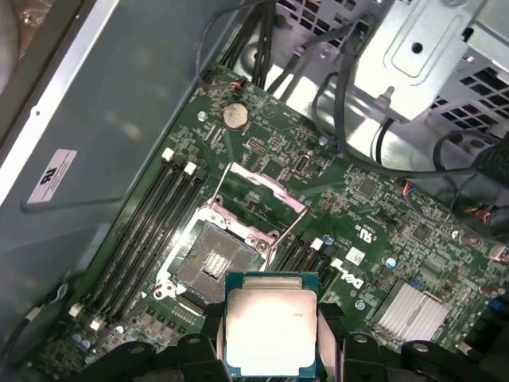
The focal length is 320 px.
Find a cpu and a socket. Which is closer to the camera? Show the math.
Cpu: at (271, 326), depth ≈ 14.4 cm
Socket: at (216, 263), depth ≈ 26.3 cm
Compare the depths: 14.4 < 26.3
Closer to the camera: cpu
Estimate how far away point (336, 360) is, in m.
0.110
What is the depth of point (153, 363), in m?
0.097
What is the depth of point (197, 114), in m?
0.259
